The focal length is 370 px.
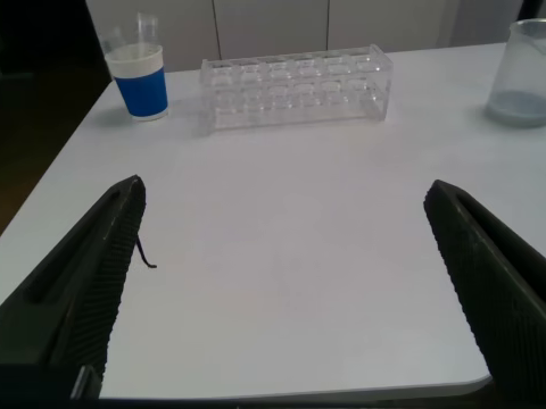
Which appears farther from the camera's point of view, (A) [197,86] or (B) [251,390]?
(A) [197,86]

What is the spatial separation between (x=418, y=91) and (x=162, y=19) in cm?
99.3

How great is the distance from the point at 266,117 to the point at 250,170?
0.105m

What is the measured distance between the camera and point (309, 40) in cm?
135.3

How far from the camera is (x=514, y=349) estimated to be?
0.076 m

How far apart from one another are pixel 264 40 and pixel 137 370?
1302mm

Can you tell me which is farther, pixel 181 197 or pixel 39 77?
pixel 39 77

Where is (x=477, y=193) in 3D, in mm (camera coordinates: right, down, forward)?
(201, -11, 374)

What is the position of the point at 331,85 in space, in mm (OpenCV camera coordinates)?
(73, -150, 468)

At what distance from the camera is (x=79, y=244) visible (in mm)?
87

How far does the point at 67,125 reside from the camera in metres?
2.115

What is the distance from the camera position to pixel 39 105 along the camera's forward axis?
234.9cm

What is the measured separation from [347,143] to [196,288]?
0.259m

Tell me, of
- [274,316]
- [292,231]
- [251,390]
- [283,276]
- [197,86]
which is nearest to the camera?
[251,390]

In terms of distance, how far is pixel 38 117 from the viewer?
2.210m

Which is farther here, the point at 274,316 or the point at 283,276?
the point at 283,276

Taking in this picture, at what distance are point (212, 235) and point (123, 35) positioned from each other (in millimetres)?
344

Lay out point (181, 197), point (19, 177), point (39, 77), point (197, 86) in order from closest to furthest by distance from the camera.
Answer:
1. point (181, 197)
2. point (197, 86)
3. point (19, 177)
4. point (39, 77)

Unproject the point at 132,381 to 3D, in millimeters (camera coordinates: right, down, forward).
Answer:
(-96, 121, 244)

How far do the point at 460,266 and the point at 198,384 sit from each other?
0.203m

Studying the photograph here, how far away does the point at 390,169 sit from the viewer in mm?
408

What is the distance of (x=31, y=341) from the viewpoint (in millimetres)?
64

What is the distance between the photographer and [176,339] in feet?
0.874
